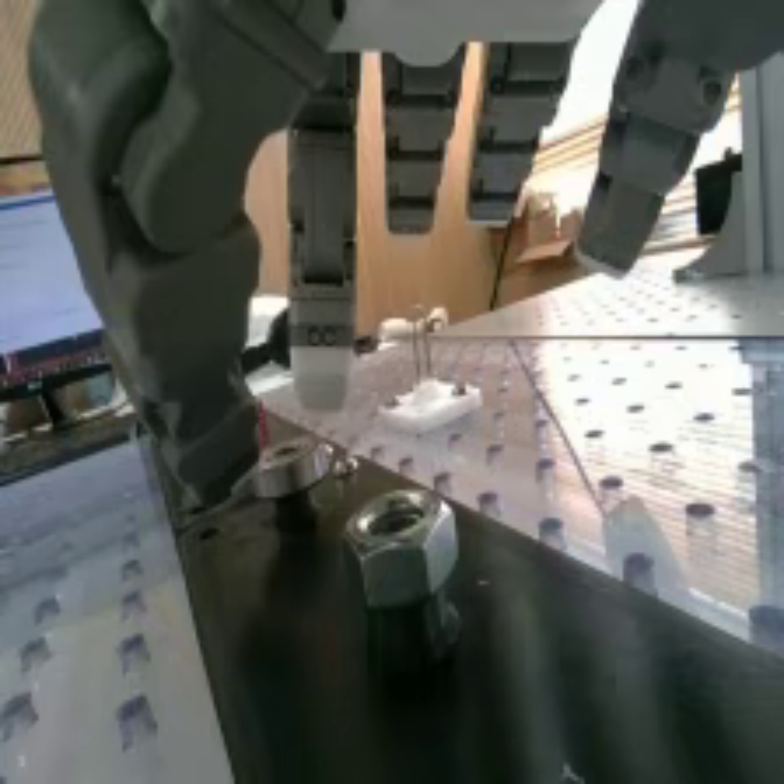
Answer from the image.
the big shiny nut near (404,544) width estimate ... 1.8 centimetres
